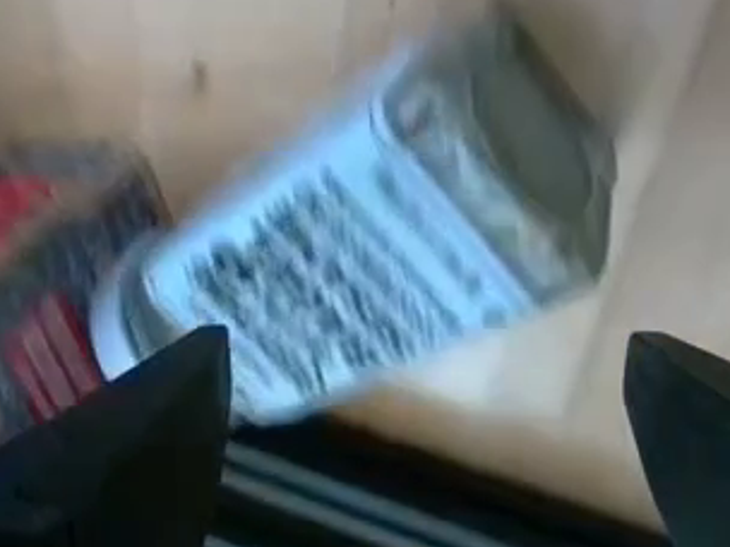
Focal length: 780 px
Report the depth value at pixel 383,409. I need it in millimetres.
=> about 214 millimetres
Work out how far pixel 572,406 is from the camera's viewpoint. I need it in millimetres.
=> about 190 millimetres
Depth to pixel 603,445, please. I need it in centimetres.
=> about 19.5 centimetres
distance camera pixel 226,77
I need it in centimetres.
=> about 16.4 centimetres
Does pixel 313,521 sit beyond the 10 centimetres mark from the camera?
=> yes
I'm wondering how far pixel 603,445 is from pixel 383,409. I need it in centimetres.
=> about 5.7 centimetres
